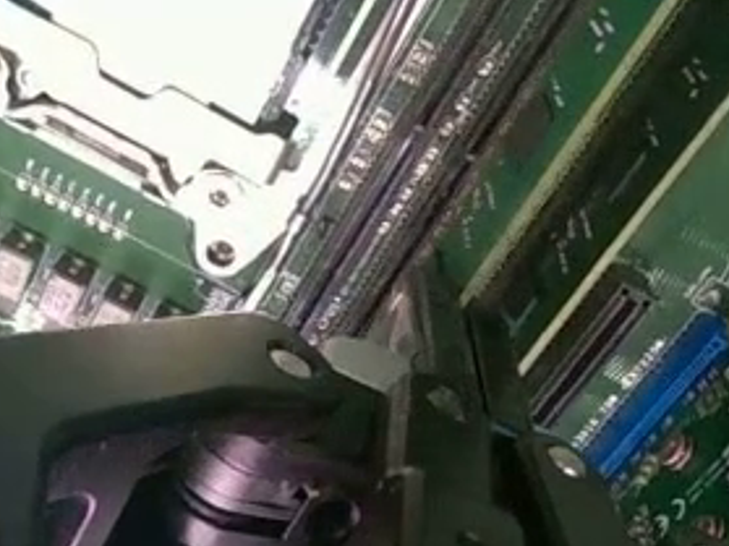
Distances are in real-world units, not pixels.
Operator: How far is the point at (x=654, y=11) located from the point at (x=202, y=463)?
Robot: It's about 9.3 cm.
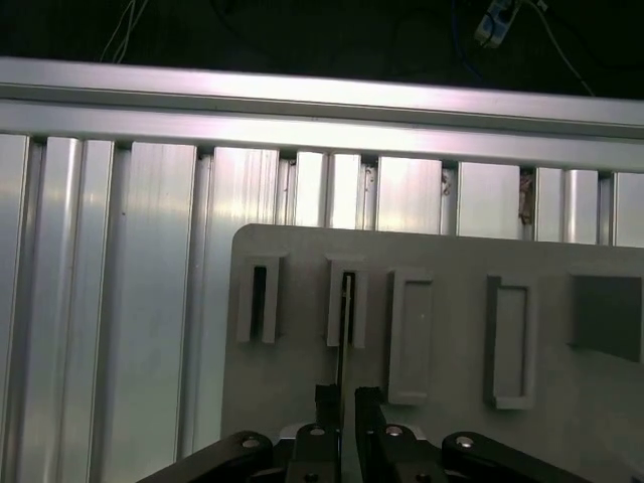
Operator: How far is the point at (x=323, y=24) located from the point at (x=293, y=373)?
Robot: It's about 107.1 cm.
